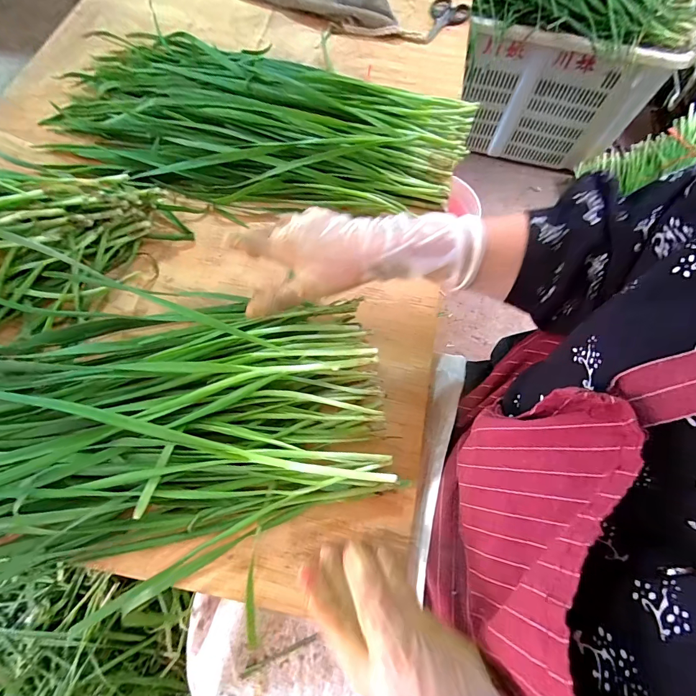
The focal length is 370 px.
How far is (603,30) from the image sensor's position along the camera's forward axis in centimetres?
85.3

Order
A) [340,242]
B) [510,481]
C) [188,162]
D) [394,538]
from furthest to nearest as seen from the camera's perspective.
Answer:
[188,162] → [394,538] → [340,242] → [510,481]

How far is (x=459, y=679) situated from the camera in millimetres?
181

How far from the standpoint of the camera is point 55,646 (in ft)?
1.47

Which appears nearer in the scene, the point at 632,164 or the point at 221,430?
the point at 221,430

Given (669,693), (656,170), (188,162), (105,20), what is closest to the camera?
(669,693)

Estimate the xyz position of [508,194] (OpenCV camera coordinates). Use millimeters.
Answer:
(509, -487, 1160)

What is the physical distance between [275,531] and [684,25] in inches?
55.29

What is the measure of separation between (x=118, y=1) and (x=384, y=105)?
50.2 cm

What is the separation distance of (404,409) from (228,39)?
24.13 inches

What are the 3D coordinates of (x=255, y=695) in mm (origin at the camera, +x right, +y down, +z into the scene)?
(-78, 292, 308)

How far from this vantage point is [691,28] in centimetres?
89.0

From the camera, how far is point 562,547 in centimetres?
15.4

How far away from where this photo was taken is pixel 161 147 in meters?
0.43

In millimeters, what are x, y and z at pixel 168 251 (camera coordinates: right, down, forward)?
(-198, -106, 405)

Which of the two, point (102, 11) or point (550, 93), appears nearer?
point (102, 11)

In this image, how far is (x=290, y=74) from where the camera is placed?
0.44 m

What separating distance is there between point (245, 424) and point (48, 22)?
2084 mm

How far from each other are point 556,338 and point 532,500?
18.2cm

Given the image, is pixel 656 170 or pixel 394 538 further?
pixel 656 170

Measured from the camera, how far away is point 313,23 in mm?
568

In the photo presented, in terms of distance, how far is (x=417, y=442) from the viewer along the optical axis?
338 mm

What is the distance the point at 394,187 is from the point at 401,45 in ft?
1.02
